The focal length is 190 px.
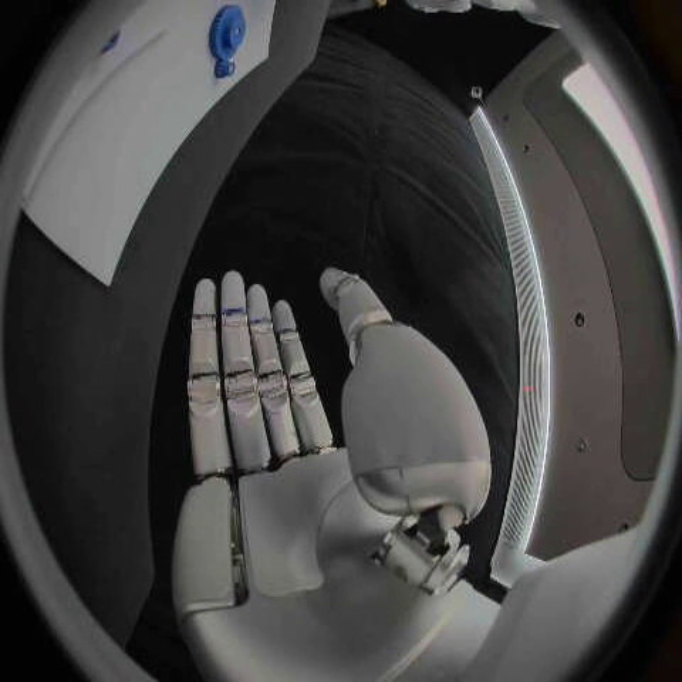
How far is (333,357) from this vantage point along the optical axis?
0.58 meters

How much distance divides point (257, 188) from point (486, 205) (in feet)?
5.69

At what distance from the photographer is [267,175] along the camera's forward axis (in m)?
0.58

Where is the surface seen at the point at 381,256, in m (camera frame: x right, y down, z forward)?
(0.175, -0.259, 0.694)

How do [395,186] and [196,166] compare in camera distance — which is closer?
[196,166]

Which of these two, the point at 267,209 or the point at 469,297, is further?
the point at 469,297

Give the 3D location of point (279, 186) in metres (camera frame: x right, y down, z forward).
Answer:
(-0.202, -0.443, 0.587)

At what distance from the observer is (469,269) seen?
35.40 inches

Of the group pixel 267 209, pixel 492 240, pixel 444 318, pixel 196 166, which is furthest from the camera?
pixel 492 240

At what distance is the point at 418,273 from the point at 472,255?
1.764ft

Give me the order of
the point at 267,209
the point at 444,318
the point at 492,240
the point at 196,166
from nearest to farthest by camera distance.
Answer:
1. the point at 196,166
2. the point at 267,209
3. the point at 444,318
4. the point at 492,240

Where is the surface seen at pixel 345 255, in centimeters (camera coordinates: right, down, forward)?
(3.6, -24.0, 64.2)

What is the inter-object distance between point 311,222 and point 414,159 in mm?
808

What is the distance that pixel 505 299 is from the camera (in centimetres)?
103.1

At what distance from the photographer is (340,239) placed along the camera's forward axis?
0.64 meters

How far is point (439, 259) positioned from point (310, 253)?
0.63 meters

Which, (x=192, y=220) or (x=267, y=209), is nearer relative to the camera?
(x=192, y=220)

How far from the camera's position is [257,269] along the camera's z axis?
53.5 centimetres

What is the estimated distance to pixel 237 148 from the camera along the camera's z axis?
0.27m

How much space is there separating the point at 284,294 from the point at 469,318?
88.0 cm

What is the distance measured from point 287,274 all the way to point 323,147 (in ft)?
1.76

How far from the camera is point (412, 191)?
2.707 feet

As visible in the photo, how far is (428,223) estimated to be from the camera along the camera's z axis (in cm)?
82.4
